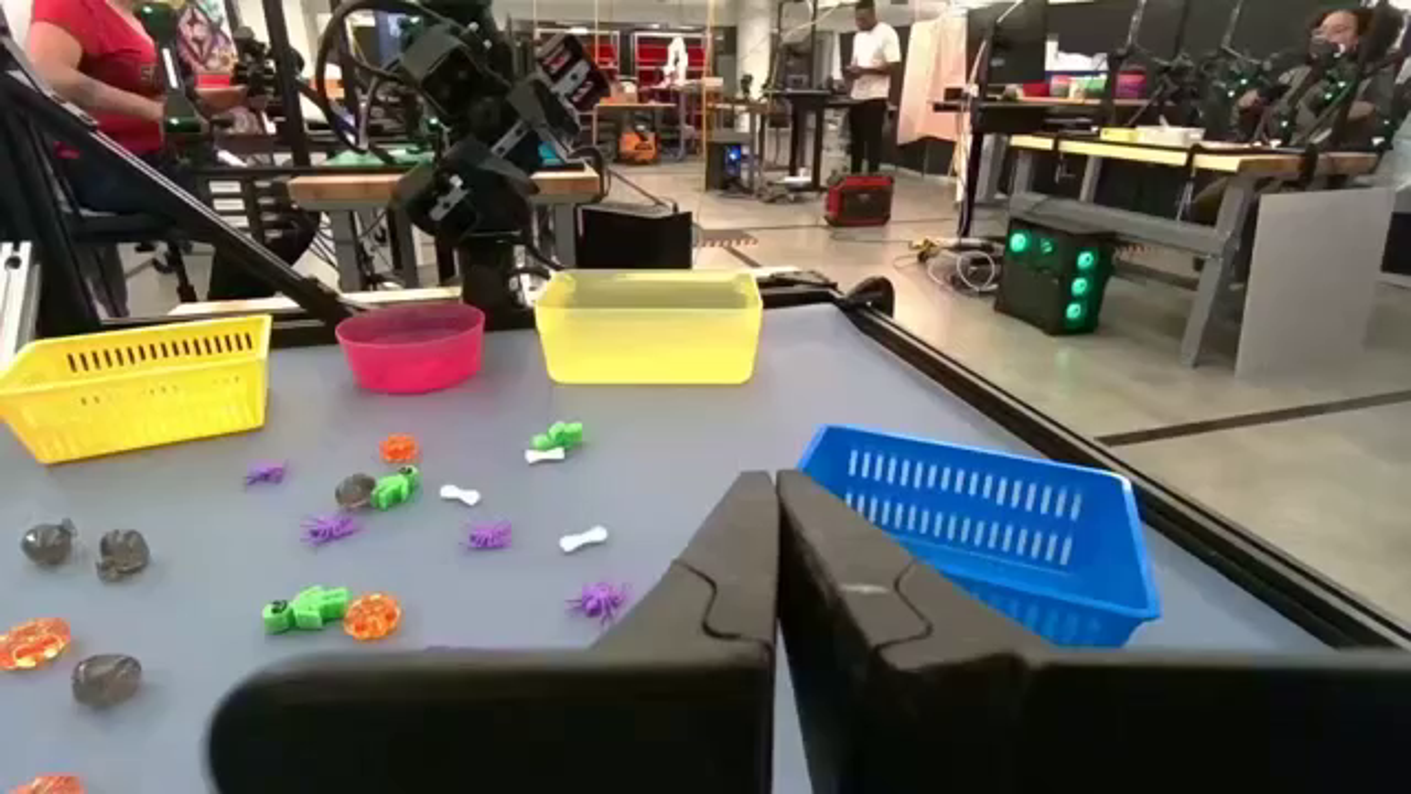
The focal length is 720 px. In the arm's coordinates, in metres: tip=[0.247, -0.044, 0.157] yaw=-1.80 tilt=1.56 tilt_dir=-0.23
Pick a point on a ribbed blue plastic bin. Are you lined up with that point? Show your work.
Ribbed blue plastic bin: pixel (1026, 526)
Where the gripper would land if it went straight down: below the image
Offset right in the image ≈ 0.157 m
Offset up in the image ≈ 0.220 m
Image right, in the arm's axes = (cos(yaw), sin(yaw)) = (cos(-1.80), sin(-1.80)) = (-0.227, -0.974)
Image up, in the arm's axes = (-sin(yaw), cos(yaw)) = (0.974, -0.227)
Move = offset right · image right + offset up · image up = 0.157 · (-0.227, -0.974) + 0.220 · (0.974, -0.227) = (0.179, -0.203) m
Target = tip + move = (0.247, -0.044) + (0.179, -0.203) = (0.426, -0.247) m
Length of the move = √(0.179² + (-0.203)²) = 0.271 m
Lined up (within 0.02 m)? 0.271 ≥ 0.02, so no
